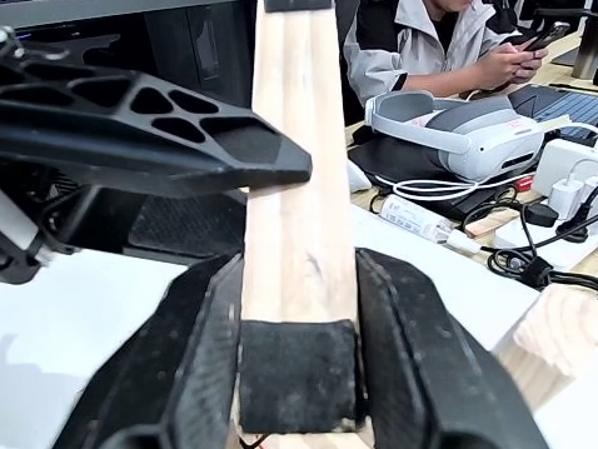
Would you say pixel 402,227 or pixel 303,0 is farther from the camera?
Pixel 402,227
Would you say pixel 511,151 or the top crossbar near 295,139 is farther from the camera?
Pixel 511,151
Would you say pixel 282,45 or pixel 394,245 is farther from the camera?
Pixel 394,245
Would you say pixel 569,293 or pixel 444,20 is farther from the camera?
Pixel 444,20
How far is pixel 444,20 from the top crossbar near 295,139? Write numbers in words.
One hundred sixteen centimetres
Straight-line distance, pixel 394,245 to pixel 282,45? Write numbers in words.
Forty-one centimetres
